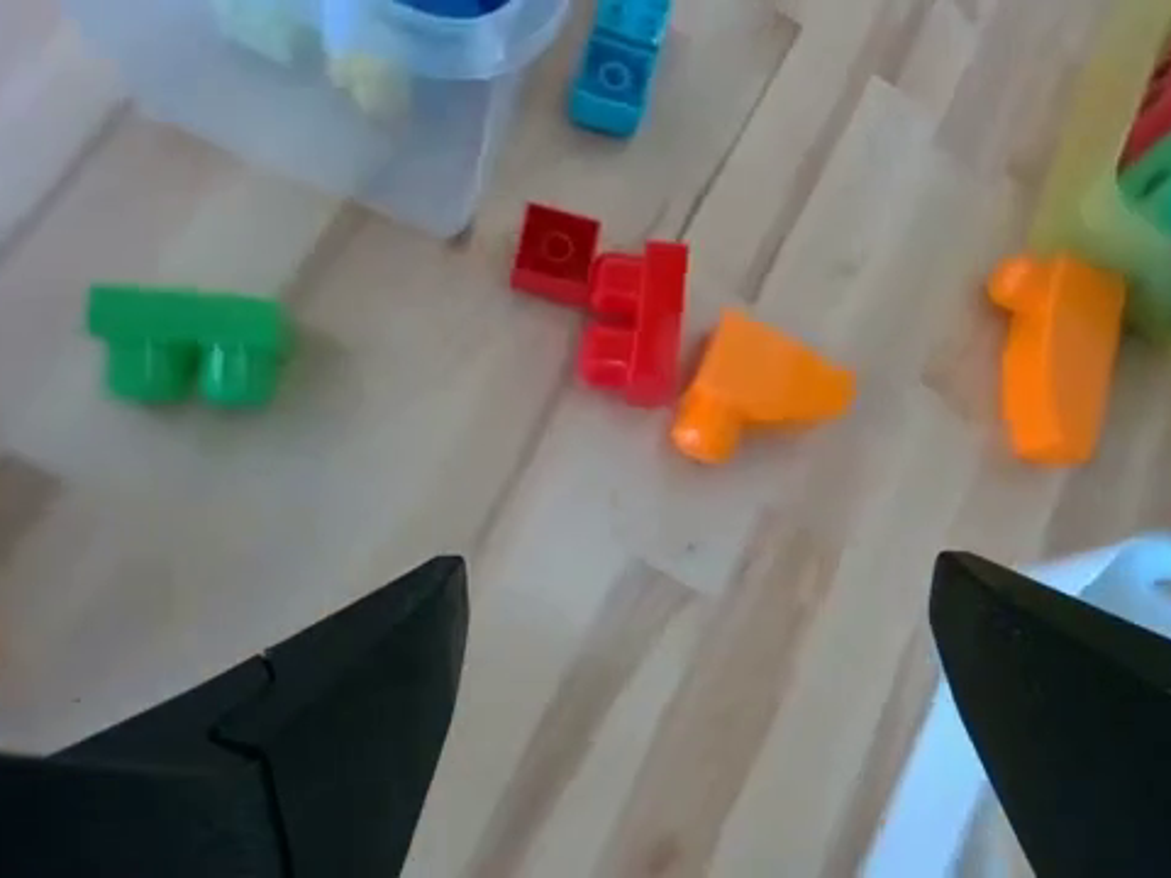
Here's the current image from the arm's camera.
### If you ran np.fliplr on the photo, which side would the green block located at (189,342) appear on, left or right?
right

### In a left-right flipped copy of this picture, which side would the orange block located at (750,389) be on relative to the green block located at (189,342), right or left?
left

